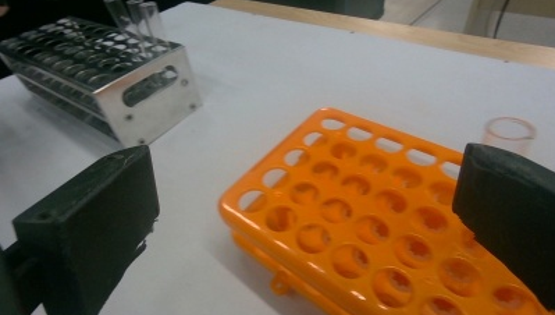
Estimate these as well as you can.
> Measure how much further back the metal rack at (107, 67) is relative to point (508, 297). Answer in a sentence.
Depth difference is 15.9 centimeters.
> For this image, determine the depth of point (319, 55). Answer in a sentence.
I'd say 41.0 centimeters.
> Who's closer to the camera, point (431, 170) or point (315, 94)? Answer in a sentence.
Point (431, 170) is closest.
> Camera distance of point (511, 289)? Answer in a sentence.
The depth is 13.1 centimeters.
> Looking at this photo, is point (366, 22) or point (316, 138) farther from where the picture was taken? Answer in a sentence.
The more distant is point (366, 22).
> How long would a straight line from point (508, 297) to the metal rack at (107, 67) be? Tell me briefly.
Roughly 33.9 centimeters in a straight line.
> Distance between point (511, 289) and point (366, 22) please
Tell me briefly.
48.2 centimeters or so.
